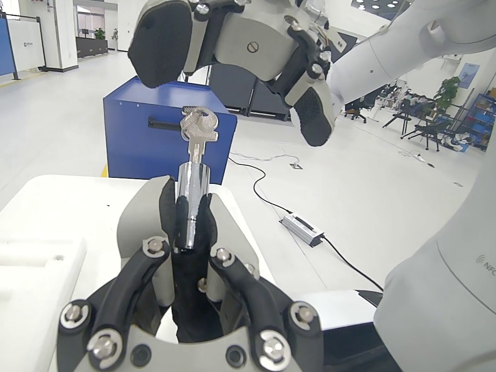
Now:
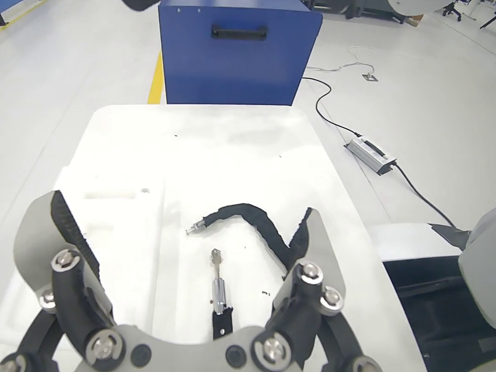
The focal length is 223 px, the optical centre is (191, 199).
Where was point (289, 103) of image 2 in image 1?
[219, 183]
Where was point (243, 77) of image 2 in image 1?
[177, 159]
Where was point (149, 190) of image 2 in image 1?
[64, 257]
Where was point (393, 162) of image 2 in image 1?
[322, 235]
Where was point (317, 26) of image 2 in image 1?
[233, 124]
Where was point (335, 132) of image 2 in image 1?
[271, 209]
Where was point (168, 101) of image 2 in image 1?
[109, 175]
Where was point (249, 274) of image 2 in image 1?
hidden
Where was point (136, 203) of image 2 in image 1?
[45, 271]
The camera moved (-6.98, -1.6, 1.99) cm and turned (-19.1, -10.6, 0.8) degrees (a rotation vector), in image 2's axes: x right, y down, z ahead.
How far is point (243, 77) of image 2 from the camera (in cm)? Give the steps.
Match in image 1: (177, 159)
Lens distortion: small
Without the rotation = (177, 159) rotated by (19.1, 10.6, -0.8) degrees = (218, 73)
Disparity in x = 218 − 243 = -25 px
Pixels from centre = 218 − 191 = 27 px
Depth = (focal length × move right − pixels from centre × move ahead) ÷ disparity = (223 × (-6.98) − 27 × 1.99) ÷ (-25) = (-1556.54 − 53.73) ÷ (-25) = -1610.27 ÷ (-25) = 64.4 cm
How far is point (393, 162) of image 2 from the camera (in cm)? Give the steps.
Match in image 1: (322, 235)
Lens distortion: too large to triangulate
Estimated depth ≈ 125.6 cm
